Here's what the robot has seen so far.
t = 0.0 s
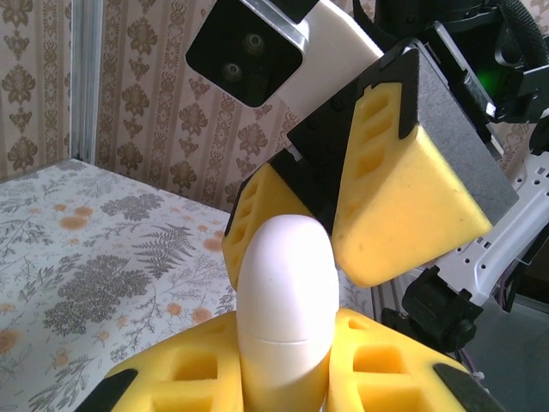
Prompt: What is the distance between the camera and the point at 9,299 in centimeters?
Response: 40.3cm.

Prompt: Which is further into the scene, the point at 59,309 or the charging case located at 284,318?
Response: The point at 59,309.

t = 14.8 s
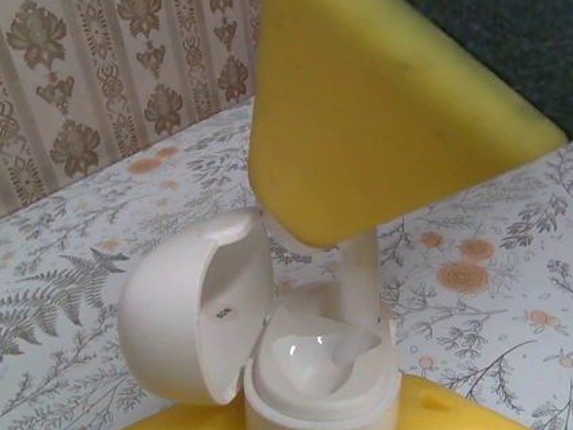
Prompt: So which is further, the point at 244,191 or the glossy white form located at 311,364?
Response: The point at 244,191.

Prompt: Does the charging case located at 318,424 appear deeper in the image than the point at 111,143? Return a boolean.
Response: False

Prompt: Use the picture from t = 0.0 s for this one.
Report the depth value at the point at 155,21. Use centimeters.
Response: 68.1cm.

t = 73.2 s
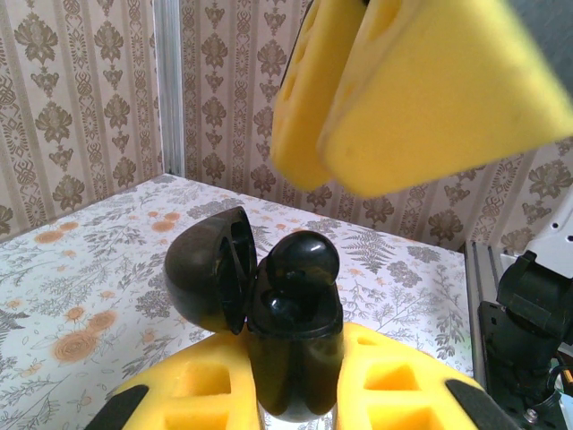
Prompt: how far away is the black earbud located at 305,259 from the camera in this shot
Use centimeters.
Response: 8.0cm.

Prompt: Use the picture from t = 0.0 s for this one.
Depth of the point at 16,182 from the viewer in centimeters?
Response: 62.1cm.

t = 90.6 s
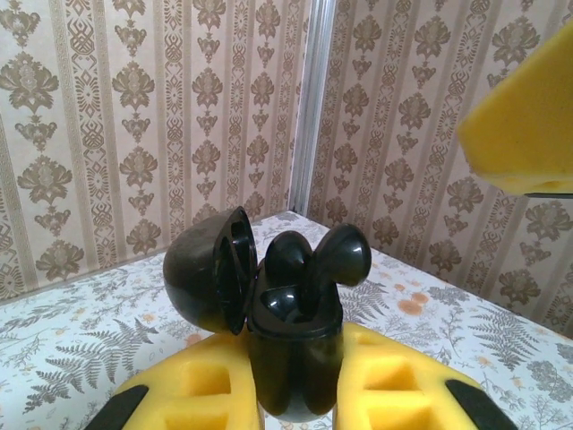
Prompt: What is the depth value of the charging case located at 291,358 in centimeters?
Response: 7.0cm.

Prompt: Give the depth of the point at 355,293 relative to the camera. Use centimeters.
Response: 60.7cm.

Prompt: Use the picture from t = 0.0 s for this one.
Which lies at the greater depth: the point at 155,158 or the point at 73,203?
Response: The point at 155,158.

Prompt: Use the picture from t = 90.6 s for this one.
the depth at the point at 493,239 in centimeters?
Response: 65.6cm.

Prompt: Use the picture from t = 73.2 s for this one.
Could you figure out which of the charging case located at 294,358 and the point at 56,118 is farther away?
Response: The point at 56,118.

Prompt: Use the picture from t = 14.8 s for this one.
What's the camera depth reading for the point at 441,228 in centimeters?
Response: 47.5cm.

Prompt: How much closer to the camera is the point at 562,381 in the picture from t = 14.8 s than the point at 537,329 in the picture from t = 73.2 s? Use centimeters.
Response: 6.9cm.

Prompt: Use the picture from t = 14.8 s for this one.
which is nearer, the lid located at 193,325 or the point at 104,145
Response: The lid located at 193,325.

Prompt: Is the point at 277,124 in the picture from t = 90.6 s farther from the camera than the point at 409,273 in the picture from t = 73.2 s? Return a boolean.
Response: True

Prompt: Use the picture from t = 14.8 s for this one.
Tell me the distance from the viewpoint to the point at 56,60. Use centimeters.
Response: 62.0cm.

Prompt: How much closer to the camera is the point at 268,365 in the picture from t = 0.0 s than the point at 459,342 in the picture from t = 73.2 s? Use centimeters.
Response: 39.4cm.

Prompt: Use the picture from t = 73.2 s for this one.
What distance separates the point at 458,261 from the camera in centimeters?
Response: 63.8cm.

